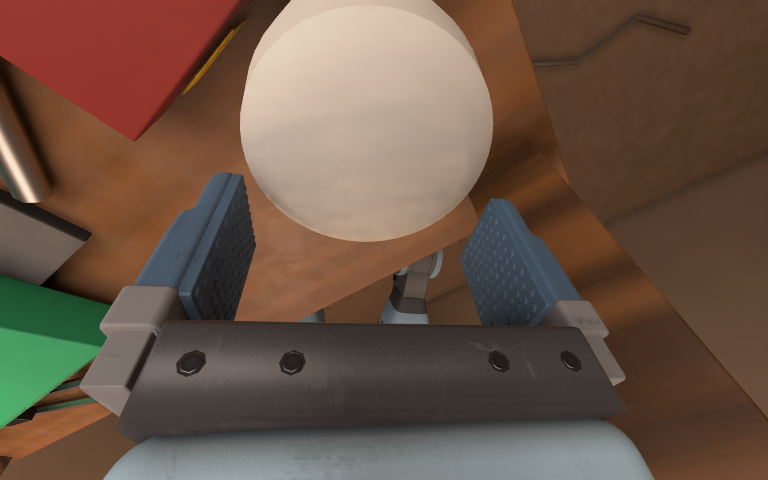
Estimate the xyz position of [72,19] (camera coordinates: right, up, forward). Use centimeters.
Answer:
(-14.2, 10.1, 14.0)

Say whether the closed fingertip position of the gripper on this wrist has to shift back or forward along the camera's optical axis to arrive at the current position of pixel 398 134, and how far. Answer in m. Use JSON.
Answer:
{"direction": "back", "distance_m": 0.040}

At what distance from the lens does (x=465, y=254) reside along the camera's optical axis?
0.146 meters

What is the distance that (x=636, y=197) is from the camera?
4.676ft

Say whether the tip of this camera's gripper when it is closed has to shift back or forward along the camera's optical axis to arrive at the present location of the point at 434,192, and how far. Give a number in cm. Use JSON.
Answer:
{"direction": "back", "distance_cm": 2.4}

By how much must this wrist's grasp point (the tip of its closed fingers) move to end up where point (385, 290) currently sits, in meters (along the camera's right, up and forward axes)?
(0.015, -0.303, 1.665)

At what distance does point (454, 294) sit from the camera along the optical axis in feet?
5.959

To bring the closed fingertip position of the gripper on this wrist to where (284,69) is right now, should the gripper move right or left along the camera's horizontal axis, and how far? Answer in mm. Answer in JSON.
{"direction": "left", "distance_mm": 20}

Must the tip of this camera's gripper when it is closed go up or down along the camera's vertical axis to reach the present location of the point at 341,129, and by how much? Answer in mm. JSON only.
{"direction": "up", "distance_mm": 24}

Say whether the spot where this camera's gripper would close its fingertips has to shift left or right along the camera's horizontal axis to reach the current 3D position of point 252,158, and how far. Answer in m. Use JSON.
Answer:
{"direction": "left", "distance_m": 0.037}

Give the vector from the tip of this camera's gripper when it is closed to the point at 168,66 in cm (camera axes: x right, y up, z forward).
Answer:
(-10.3, 8.1, 2.5)

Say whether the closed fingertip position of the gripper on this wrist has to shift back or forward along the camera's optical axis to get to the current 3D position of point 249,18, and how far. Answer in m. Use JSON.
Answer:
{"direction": "forward", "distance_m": 0.050}

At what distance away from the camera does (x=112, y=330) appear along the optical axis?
6.4 cm

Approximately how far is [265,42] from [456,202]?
81mm

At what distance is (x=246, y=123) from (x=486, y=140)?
77 millimetres

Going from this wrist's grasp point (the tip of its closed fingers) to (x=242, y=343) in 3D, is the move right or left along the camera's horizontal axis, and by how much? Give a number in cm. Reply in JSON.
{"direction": "left", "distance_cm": 2.1}

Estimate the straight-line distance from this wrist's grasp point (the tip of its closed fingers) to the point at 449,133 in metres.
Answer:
0.053

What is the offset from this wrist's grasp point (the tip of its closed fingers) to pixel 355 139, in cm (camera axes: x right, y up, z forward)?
(-0.2, 2.2, -4.0)

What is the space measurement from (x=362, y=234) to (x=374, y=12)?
0.069m

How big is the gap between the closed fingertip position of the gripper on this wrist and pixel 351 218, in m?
0.019
